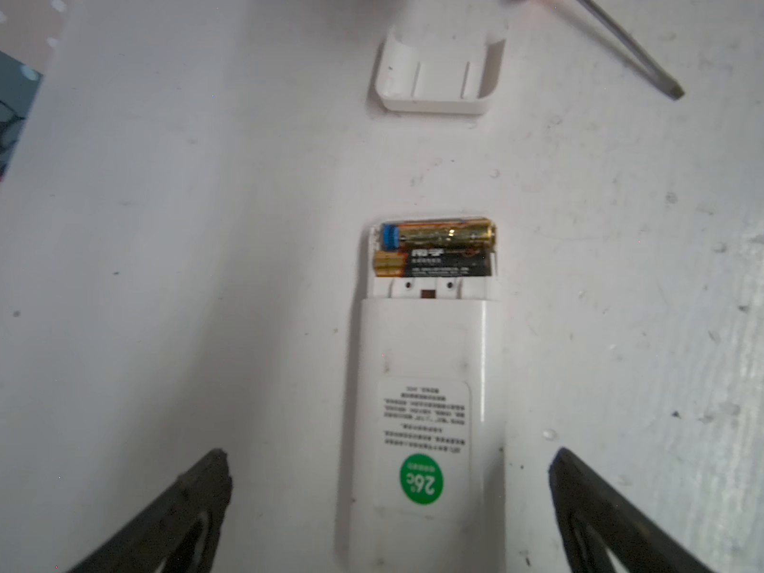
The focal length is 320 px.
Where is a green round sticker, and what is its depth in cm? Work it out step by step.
Location: (421, 476)
Opposite edges: (400, 479), (442, 479)
Size in the image = 442 − 400 = 42 px
Physical size ≈ 1.4 cm
Distance = focal length × physical size / size in the image = 320 × 1.4 / 42 = 10.7 cm
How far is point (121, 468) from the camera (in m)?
0.168
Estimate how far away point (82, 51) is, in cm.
23.8
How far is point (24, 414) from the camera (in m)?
0.194
